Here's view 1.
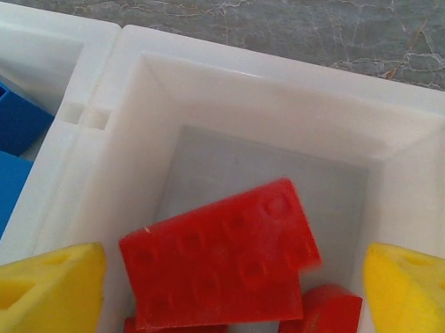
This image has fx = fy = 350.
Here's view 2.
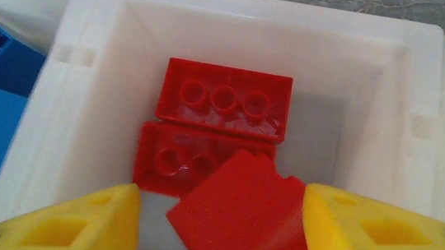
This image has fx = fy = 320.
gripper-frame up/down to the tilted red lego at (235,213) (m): down 0.016
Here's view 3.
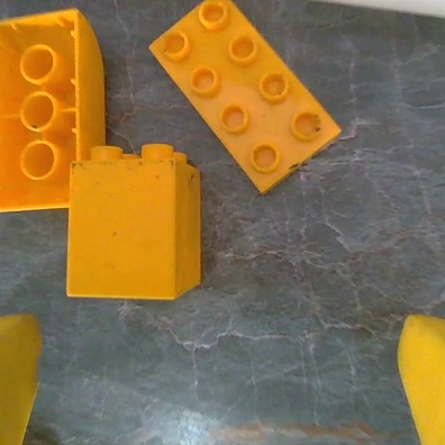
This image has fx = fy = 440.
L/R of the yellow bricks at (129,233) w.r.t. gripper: left
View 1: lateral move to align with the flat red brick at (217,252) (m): left 0.006
